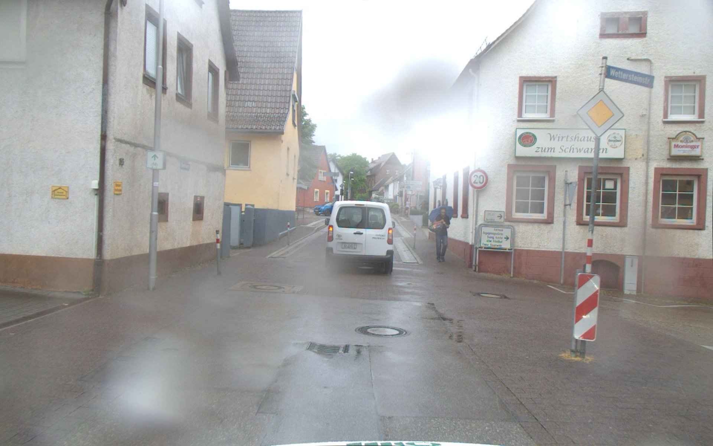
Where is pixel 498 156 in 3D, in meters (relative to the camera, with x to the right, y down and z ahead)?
(1.74, -0.77, 7.67)

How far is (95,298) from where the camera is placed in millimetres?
9815

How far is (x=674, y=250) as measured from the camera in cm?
1677

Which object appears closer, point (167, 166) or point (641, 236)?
point (167, 166)

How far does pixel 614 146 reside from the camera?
17.0m

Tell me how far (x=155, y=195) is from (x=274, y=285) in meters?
2.96

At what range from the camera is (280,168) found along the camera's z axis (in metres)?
25.9

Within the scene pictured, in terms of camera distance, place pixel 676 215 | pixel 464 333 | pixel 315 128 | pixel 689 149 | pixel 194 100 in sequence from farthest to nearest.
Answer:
pixel 315 128 > pixel 676 215 > pixel 689 149 > pixel 194 100 > pixel 464 333

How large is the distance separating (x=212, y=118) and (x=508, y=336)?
10656 millimetres

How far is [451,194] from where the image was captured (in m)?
23.9

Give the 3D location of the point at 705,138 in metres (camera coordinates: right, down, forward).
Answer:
(9.48, -2.14, 16.59)

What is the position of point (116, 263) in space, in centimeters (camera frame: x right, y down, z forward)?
(-416, 71, 1015)

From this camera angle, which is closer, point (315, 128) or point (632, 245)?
point (632, 245)

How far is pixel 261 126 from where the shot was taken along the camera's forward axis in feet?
84.3

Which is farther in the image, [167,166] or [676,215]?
[676,215]

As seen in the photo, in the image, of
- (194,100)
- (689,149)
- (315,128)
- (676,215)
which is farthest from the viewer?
(315,128)

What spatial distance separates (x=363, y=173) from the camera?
15.1 metres

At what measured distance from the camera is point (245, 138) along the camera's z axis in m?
25.9

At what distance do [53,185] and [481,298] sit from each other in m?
7.26

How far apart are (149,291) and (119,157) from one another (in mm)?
2303

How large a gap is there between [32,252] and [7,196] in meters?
1.00

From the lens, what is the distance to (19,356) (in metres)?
6.02

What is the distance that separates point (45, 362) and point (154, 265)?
486cm
